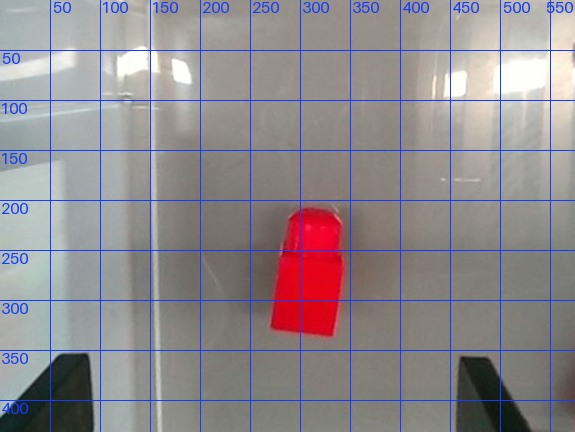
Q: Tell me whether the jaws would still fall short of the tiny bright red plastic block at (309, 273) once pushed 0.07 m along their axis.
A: Yes
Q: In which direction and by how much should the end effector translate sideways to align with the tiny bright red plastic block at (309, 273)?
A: Right: 0.008 m
